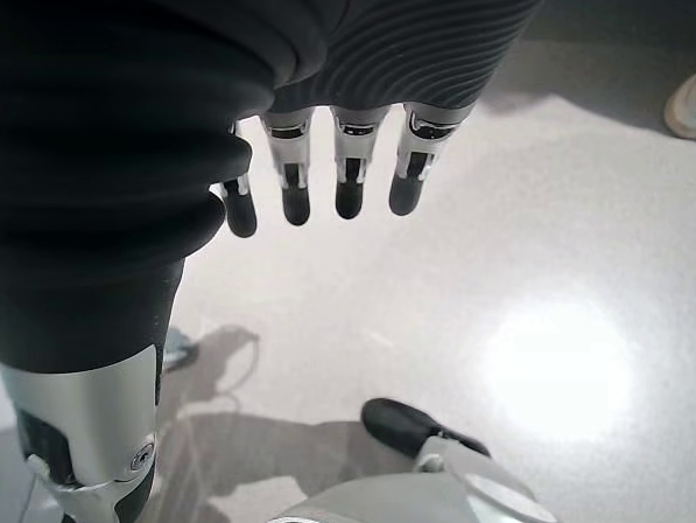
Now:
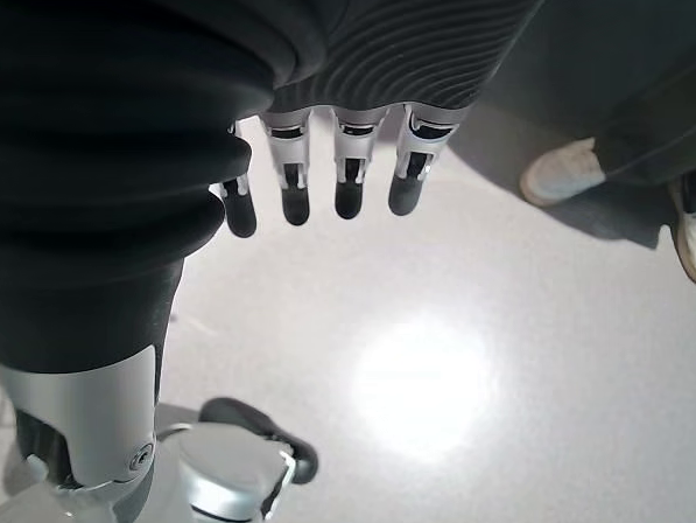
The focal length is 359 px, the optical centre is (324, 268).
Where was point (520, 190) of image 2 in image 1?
[667, 127]
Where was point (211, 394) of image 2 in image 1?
[368, 396]
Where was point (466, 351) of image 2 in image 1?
[640, 321]
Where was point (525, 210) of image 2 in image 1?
[679, 148]
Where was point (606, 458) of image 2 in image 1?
out of view
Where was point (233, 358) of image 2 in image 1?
[382, 361]
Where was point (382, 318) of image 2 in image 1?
[529, 299]
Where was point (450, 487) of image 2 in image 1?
[650, 473]
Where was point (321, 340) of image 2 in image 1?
[466, 331]
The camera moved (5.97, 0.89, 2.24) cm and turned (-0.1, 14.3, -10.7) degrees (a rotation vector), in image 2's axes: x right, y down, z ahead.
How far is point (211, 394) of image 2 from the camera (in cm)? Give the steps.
Same point in image 1: (368, 396)
Lens distortion: small
Corrected for the turn = (368, 396) rotated by (0.1, -14.3, 10.7) degrees = (254, 394)
Disparity in x = 254 − 211 = 43 px
Pixels from centre = 254 − 324 = -70 px
Depth = (focal length × move right − pixels from centre × move ahead) / disparity = (359 × 5.97 − (-70) × 2.24) / 43 = (2143.23 − (-156.8)) / 43 = 2300.03 / 43 = 53.5 cm
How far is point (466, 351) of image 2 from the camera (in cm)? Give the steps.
Same point in image 1: (640, 321)
Lens distortion: small
Corrected for the turn = (640, 321) rotated by (0.1, -14.3, 10.7) degrees = (496, 354)
Disparity in x = 496 − 466 = 30 px
Pixels from centre = 496 − 324 = 172 px
Depth = (focal length × move right − pixels from centre × move ahead) / disparity = (359 × 5.97 − 172 × 2.24) / 30 = (2143.23 − 385.28) / 30 = 1757.95 / 30 = 58.6 cm
